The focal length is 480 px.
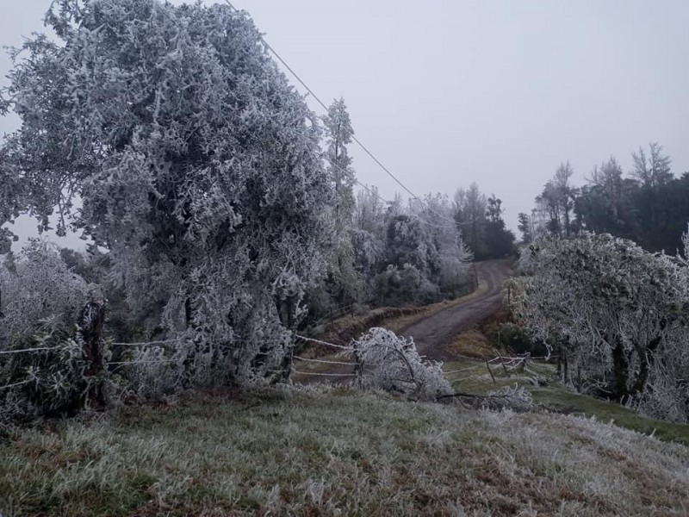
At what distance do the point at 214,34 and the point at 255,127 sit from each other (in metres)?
1.57

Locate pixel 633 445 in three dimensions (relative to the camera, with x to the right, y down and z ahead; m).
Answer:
(4.25, 2.76, 7.02)

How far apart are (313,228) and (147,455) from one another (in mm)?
4117

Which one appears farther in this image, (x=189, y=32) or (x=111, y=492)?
(x=189, y=32)

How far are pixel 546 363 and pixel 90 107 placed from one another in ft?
83.7

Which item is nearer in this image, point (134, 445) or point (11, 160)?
point (134, 445)

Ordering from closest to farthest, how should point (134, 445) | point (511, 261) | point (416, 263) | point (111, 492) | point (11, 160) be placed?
point (111, 492), point (134, 445), point (11, 160), point (416, 263), point (511, 261)

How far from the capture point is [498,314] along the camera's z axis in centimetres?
3200

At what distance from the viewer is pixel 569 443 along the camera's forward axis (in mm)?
6410

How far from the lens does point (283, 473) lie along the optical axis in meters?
3.84

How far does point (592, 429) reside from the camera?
24.7 feet

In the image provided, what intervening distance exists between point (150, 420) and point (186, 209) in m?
2.92

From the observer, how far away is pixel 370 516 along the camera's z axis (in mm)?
3312

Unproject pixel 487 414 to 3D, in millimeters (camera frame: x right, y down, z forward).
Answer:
(2254, 2459, 7547)

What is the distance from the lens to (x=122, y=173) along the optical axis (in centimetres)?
580

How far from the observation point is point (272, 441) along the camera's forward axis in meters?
4.66

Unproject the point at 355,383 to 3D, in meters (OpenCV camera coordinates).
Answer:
(0.23, 2.70, 10.34)

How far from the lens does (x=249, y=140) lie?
6.88m

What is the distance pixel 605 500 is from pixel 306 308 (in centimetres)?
531

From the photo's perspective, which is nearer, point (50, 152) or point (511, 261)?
point (50, 152)

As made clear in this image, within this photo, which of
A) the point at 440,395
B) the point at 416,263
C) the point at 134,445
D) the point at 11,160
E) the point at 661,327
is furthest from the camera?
the point at 416,263

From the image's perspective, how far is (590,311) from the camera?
43.3 feet

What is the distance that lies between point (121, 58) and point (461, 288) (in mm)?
42827
